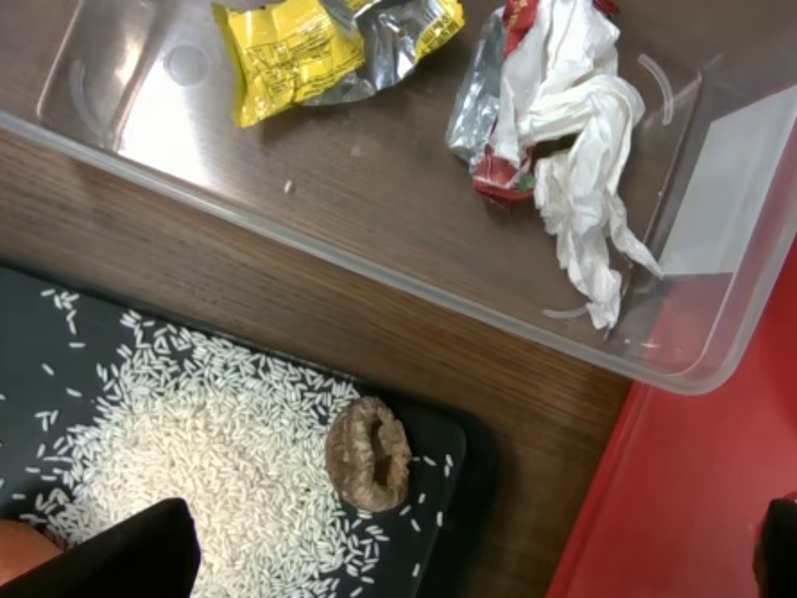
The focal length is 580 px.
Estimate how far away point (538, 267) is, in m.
0.295
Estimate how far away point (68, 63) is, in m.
0.262
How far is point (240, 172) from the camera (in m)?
0.272
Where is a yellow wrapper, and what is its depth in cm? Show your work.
Position in the image: (292, 51)
Edge pixels: (235, 65), (361, 41)
Size in the image = sqrt((361 - 235)**2 + (65 - 41)**2) = 128 px
True size ~ 5.6 cm
Depth = focal length * true size / size in the image = 580 * 5.6 / 128 = 25.4 cm
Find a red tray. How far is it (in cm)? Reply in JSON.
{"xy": [710, 453], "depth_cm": 30.7}
